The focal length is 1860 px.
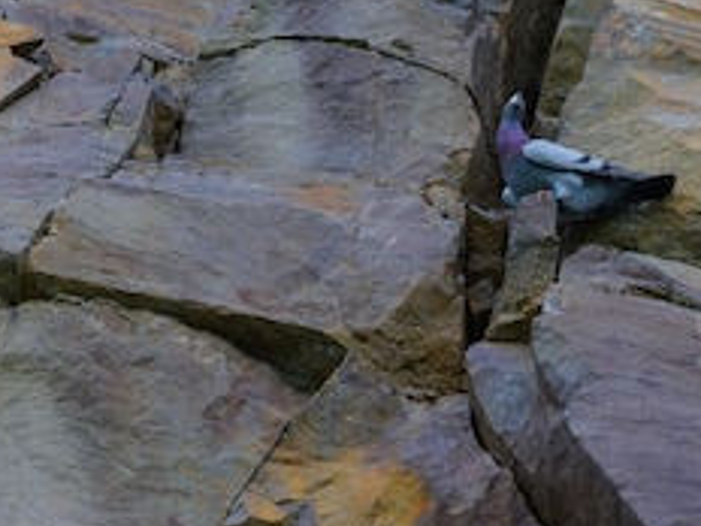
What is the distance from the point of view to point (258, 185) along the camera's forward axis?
6751 millimetres

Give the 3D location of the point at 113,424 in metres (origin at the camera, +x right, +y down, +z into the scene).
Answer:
(-0.72, 0.49, 5.88)

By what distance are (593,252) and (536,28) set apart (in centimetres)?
225

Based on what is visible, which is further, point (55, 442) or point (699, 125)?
point (699, 125)

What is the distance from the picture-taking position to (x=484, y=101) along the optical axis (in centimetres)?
733

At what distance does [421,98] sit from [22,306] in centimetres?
181

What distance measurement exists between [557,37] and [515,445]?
9.21 ft

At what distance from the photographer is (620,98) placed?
721 cm

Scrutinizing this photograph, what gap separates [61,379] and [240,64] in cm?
195

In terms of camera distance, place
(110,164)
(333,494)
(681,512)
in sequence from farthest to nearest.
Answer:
(110,164)
(333,494)
(681,512)

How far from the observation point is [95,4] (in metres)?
8.81

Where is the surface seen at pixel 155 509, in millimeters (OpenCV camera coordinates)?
(-574, 730, 5705)

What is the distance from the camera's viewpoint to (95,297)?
620 cm

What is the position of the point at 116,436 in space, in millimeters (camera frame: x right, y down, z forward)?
(-710, 527, 5855)

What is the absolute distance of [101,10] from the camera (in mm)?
8738

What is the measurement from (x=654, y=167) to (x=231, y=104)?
1.68m

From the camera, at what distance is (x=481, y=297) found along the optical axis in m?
6.53

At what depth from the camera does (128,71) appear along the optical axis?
7546 mm

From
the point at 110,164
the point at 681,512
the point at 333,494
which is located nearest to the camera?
the point at 681,512

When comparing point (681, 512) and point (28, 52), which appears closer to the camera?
point (681, 512)

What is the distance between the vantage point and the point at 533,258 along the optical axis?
6433mm

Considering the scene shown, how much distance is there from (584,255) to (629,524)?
1706 millimetres

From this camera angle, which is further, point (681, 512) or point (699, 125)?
point (699, 125)
